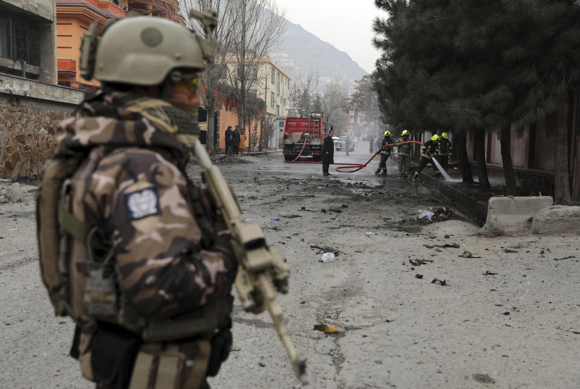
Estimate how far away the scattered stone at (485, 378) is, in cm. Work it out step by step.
Edge pixels: (472, 377), (494, 380)
True span ~ 13.8 cm
Apparent span = sqrt((494 - 472)**2 + (380 - 377)**2) = 22 px
Focal length ~ 510 px
Depth = focal length * true span / apparent span = 510 * 13.8 / 22 = 319.9 cm
